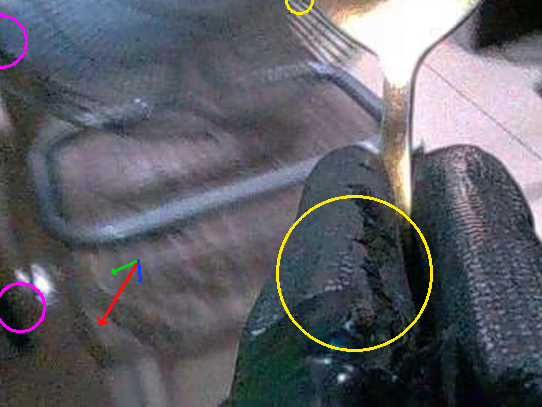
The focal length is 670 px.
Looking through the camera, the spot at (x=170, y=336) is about 66.8 centimetres away.
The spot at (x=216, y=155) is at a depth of 71.9 centimetres.
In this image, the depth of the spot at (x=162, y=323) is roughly 65.5 centimetres.
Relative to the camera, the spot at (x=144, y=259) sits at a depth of 63.5 centimetres.
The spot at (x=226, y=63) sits 67.1 centimetres from the camera.
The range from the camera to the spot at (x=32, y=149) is 75.0 centimetres.
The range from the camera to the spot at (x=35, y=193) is 70.2 centimetres.
